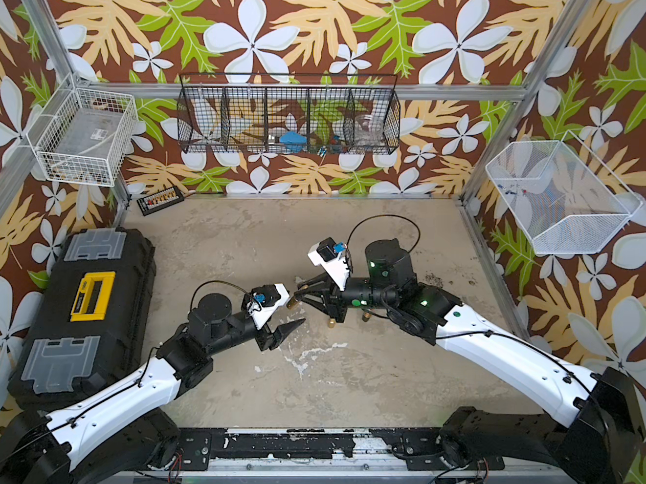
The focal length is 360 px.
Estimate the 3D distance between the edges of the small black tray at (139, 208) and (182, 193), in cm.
14.6
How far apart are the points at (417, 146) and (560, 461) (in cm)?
86.6
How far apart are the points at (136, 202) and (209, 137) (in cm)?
34.2
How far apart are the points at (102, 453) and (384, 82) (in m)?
0.98
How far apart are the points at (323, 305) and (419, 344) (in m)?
0.39
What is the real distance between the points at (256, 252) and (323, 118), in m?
0.43
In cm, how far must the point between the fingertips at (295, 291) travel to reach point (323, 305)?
6.9
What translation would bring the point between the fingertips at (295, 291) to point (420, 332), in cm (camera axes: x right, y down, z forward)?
18.7, 3.8, -15.6
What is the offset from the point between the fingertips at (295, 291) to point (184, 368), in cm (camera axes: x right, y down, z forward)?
-18.8, 10.3, -13.4
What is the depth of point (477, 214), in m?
1.23
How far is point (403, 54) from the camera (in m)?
0.89
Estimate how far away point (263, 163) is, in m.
1.16
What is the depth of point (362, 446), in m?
0.77
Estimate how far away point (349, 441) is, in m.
0.77
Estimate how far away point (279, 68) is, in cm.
91.6
